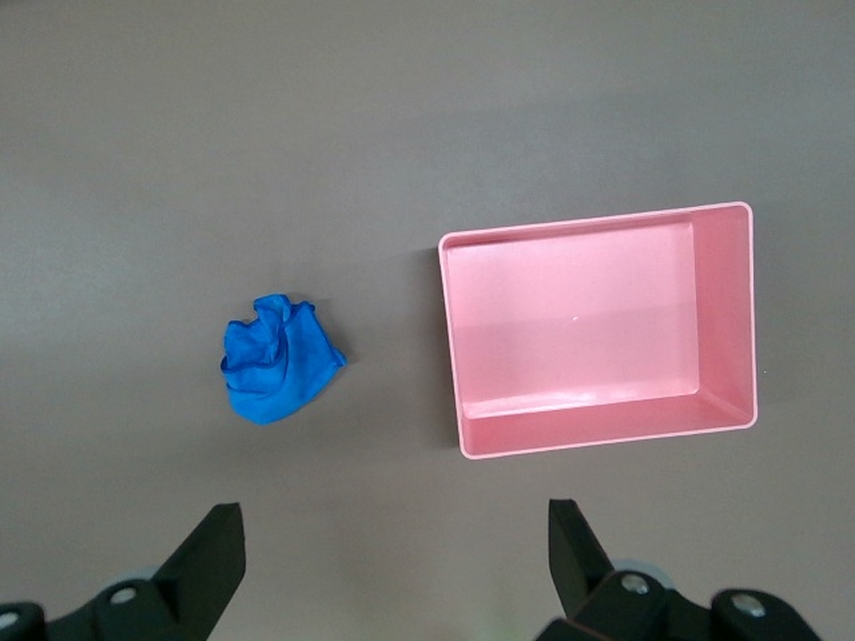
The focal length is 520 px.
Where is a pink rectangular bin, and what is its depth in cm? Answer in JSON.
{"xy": [601, 330], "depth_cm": 63.2}
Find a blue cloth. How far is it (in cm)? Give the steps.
Location: (281, 361)
Endpoints: (227, 386), (321, 327)
Size in pixels = sqrt((321 - 227)^2 + (386 - 327)^2) = 111 px
True size ≈ 13.4 cm
Distance from the camera = focal length * true size / size in pixels = 520 * 13.4 / 111 = 62.8 cm
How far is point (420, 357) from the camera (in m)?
0.639
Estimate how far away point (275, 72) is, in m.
0.588
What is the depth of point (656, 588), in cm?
10.3
